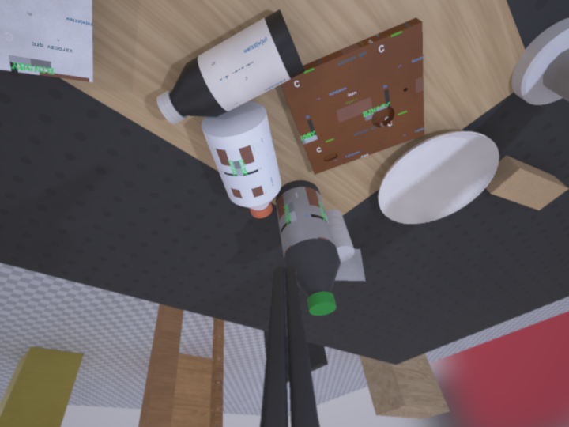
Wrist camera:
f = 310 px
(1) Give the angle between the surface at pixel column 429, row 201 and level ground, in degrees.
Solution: ~0°
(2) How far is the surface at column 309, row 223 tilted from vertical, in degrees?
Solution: ~0°
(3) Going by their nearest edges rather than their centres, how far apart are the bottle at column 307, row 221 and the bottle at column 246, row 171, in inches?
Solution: ~0.4 in
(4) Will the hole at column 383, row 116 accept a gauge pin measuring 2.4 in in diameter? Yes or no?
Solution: No
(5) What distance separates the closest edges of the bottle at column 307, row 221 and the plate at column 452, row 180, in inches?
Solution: ~3.3 in
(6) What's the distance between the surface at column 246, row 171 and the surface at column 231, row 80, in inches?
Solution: ~3.7 in
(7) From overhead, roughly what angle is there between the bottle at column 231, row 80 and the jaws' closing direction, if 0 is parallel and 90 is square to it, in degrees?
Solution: ~24°
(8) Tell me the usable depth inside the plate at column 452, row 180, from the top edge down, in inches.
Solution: ~0.6 in
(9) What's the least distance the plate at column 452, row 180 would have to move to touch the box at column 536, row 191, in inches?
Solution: ~0.2 in
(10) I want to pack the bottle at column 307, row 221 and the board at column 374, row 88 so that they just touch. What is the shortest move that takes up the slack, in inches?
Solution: ~0.9 in
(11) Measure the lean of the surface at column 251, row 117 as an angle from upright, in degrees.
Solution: ~0°
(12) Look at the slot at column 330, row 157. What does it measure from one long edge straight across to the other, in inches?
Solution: ~0.4 in
